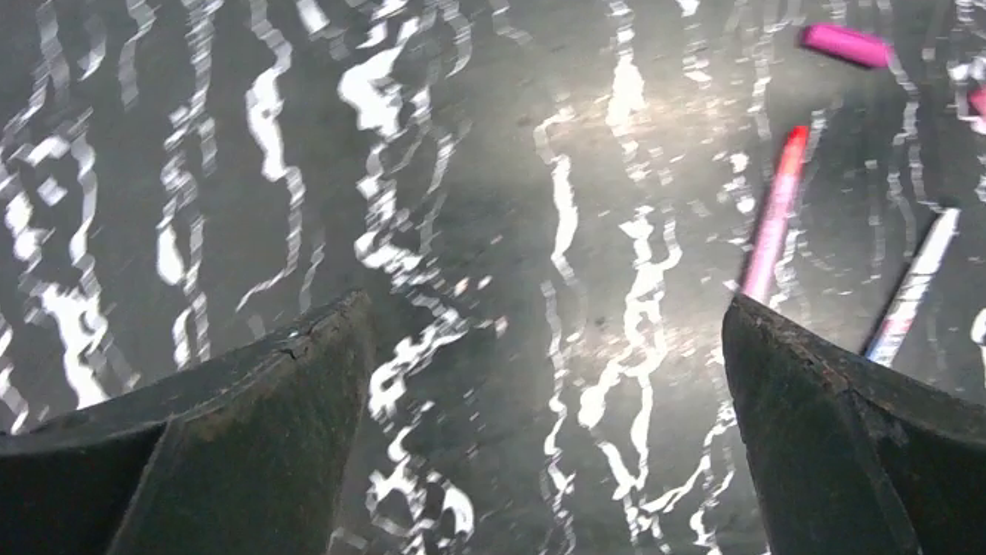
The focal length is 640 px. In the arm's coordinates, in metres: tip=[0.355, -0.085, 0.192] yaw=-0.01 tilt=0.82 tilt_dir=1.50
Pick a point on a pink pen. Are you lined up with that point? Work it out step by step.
Pink pen: pixel (775, 212)
Going straight down, the gripper lands at: (529, 240)
Gap right in the image: about 0.126 m
Gap up in the image: about 0.014 m
Image right, in the arm's axes = (cos(yaw), sin(yaw)) = (cos(-0.01), sin(-0.01)) = (1.000, -0.010)
Image up, in the arm's axes = (-sin(yaw), cos(yaw)) = (0.010, 1.000)
Move = gap right * image right + gap up * image up = 0.126 * (1.000, -0.010) + 0.014 * (0.010, 1.000) = (0.126, 0.013) m
Goal = tip + move = (0.355, -0.085) + (0.126, 0.013) = (0.481, -0.072) m
Length of the move = sqrt(0.126^2 + 0.013^2) = 0.127 m
Lined up (within 0.02 m)? 0.127 >= 0.02, so no
